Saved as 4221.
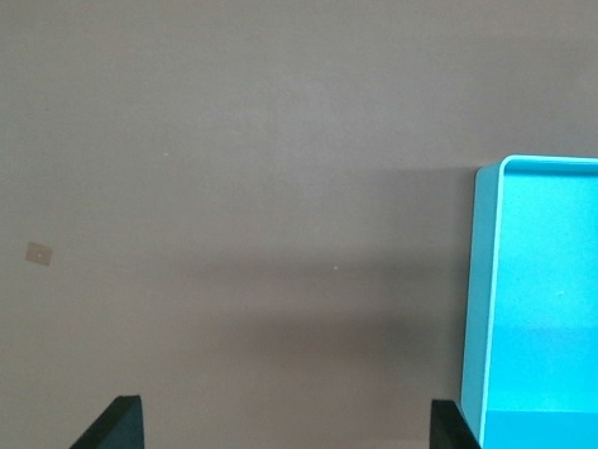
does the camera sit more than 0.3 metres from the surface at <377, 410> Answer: yep
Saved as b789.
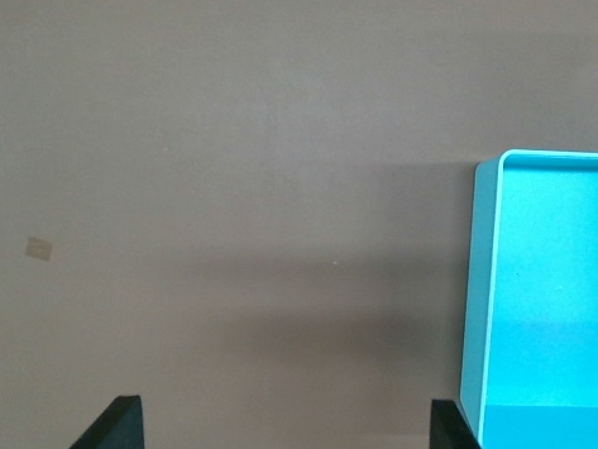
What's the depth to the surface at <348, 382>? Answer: 0.596 metres
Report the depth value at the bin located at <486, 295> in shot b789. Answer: 0.492 metres
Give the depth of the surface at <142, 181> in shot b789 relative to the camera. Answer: 0.582 metres
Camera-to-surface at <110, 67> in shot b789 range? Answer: 0.570 metres
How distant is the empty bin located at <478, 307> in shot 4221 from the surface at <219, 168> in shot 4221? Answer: 0.332 metres
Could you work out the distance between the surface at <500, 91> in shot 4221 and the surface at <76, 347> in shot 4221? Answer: 0.588 metres
